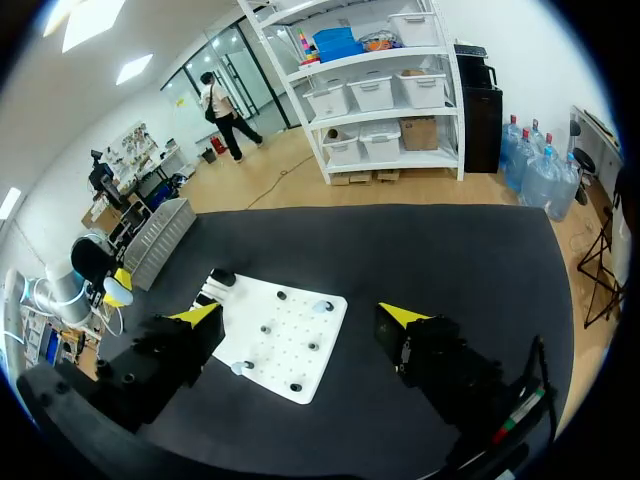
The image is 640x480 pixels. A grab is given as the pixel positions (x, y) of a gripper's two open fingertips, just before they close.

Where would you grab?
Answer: [[220, 290], [231, 270]]

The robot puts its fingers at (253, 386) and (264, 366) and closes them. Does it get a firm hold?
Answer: No

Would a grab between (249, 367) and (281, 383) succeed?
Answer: No

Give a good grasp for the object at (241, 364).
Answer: [[241, 378], [251, 359]]

